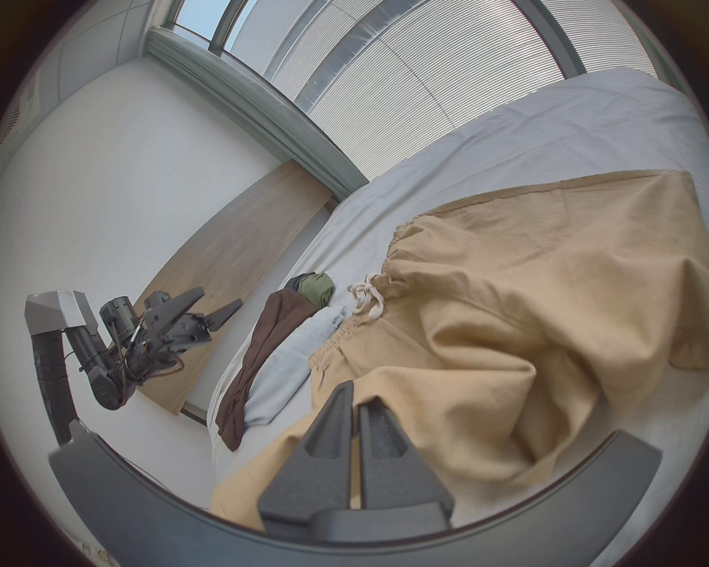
> If I'm looking through this camera, how far away is pixel (310,176), in mm? Leave out the unit.
1193
> So is pixel (268,408) further from the camera than 100 mm, would you say? Write 1 for yes and 0 for no.
1
> distance from pixel (239,198) to pixel (301,330), in mm? Leave out the unit.
921
